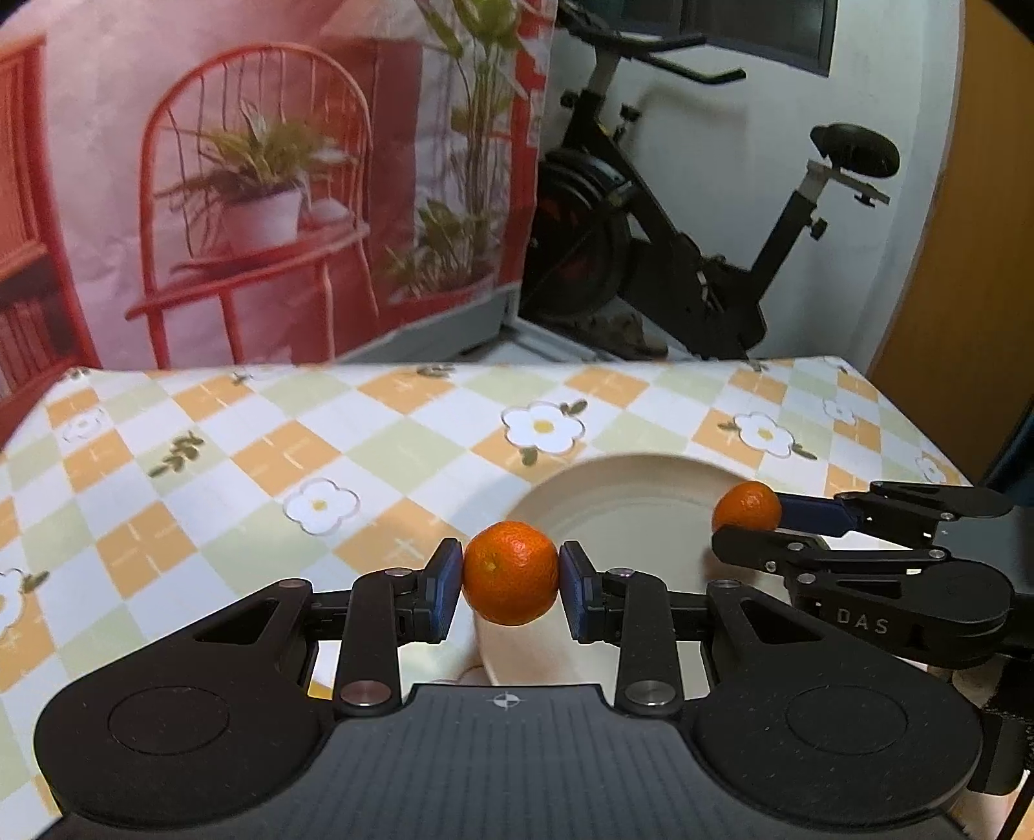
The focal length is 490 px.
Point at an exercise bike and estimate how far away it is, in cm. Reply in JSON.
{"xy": [705, 302], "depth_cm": 104.3}
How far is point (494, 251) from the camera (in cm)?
112.5
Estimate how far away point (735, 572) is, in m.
0.238
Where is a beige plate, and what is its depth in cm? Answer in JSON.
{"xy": [637, 512], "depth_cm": 26.7}
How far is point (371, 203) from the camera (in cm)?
78.4
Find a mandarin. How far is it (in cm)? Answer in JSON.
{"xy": [511, 561], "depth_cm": 14.2}
